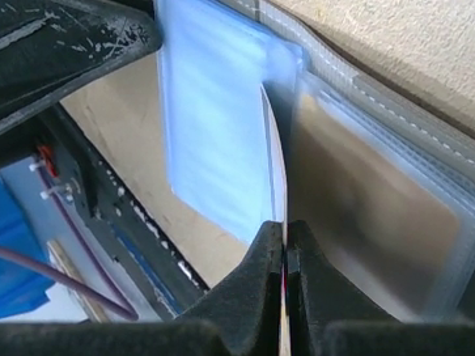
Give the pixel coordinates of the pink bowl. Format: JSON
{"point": null}

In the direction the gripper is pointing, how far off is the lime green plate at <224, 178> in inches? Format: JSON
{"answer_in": null}

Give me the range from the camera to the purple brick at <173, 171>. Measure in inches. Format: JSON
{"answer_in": null}

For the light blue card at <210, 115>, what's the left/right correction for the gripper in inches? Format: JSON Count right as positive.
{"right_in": -1.1}

